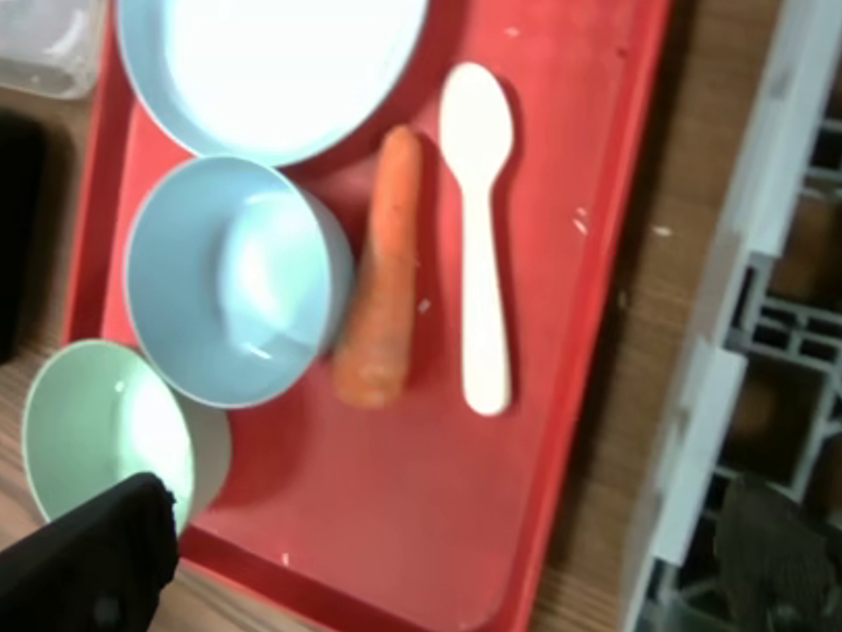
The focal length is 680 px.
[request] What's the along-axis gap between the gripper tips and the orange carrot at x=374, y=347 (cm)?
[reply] 19.0
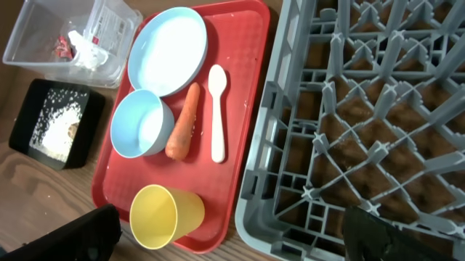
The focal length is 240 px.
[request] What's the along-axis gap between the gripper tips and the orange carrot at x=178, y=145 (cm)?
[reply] 24.7
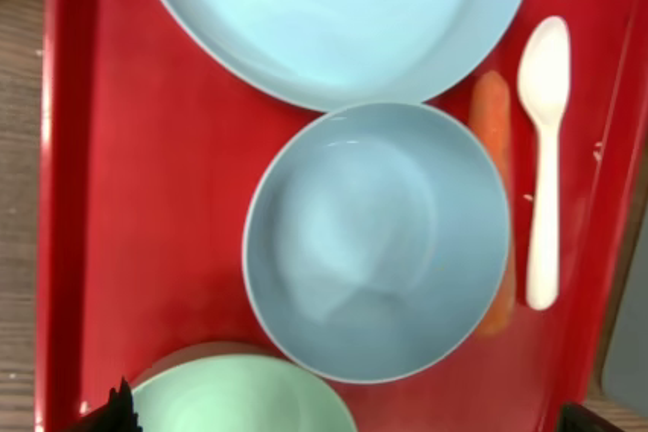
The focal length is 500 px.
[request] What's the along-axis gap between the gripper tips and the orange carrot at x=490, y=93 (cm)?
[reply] 17.9
